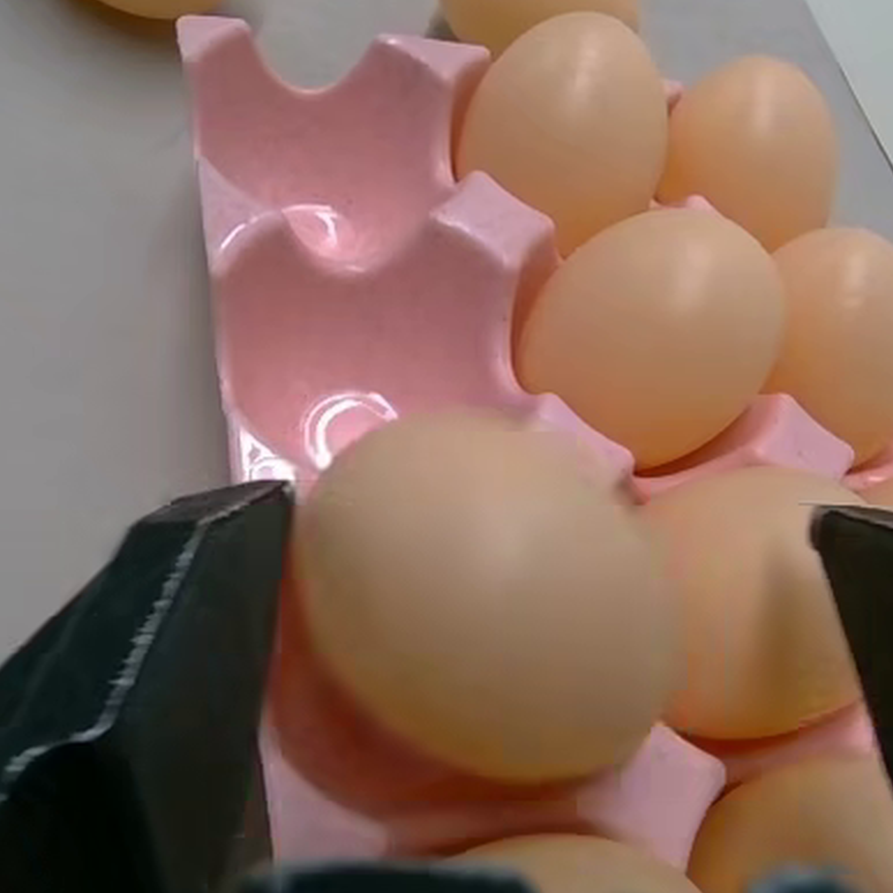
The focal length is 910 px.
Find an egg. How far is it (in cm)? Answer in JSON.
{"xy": [566, 111], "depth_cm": 16.2}
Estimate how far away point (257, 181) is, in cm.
16.4
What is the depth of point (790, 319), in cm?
15.9
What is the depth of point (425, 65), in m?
0.167
